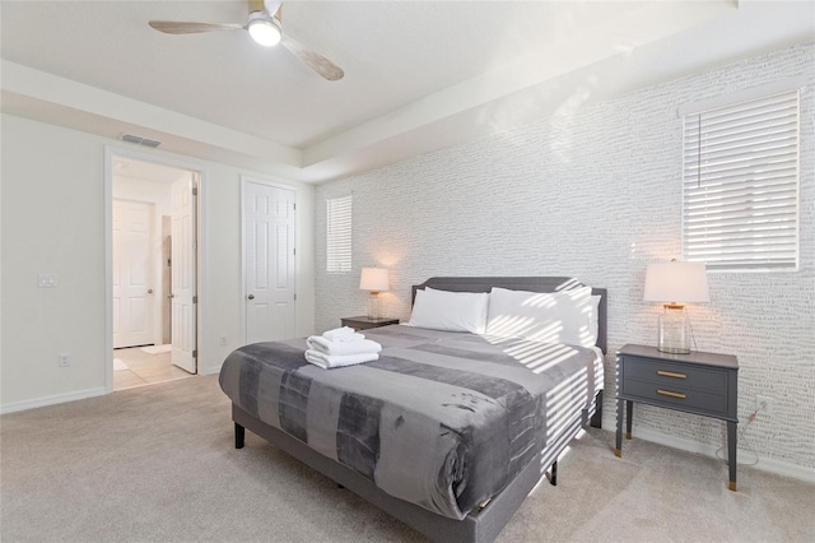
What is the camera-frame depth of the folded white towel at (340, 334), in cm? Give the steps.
Edge pixels: (321, 337), (360, 333)
Actual size across the view ≈ 22.9 cm
Apparent size = sqrt((360 - 321)^2 + (337 - 333)^2) = 39 px
Focal length ≈ 370 px
Distance from the camera = focal length * actual size / apparent size = 370 * 22.9 / 39 = 217.3 cm
